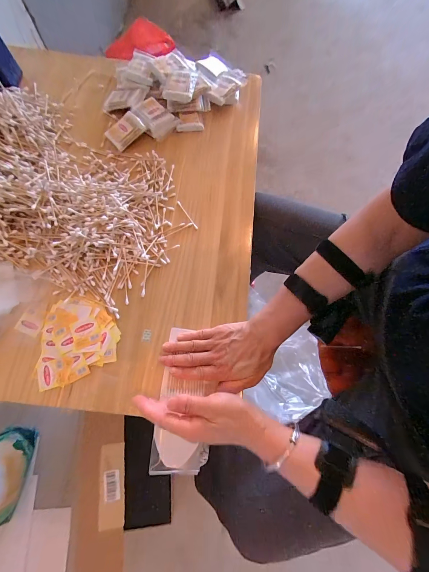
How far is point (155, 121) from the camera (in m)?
0.550
